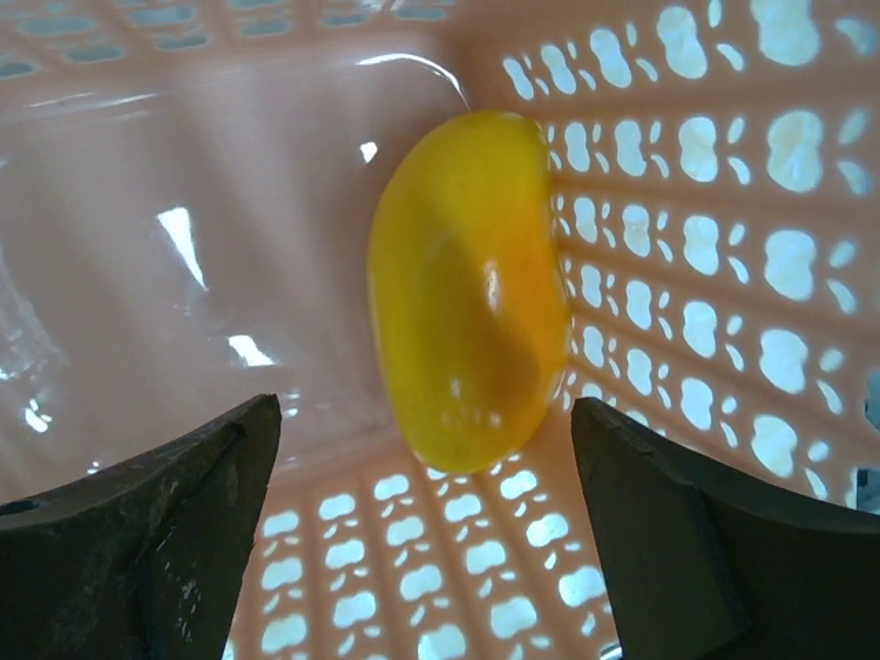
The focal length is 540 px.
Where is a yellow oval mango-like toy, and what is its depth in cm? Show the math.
Location: (472, 323)
Edges: (444, 124), (490, 463)
Size in pixels = √((490 - 444)² + (463 - 124)²) = 342 px
Real size ≈ 11.2 cm
Depth = focal length × real size / size in pixels = 540 × 11.2 / 342 = 17.7 cm
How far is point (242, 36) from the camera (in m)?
0.156
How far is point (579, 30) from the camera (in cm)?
13.4
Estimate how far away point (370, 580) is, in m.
0.177
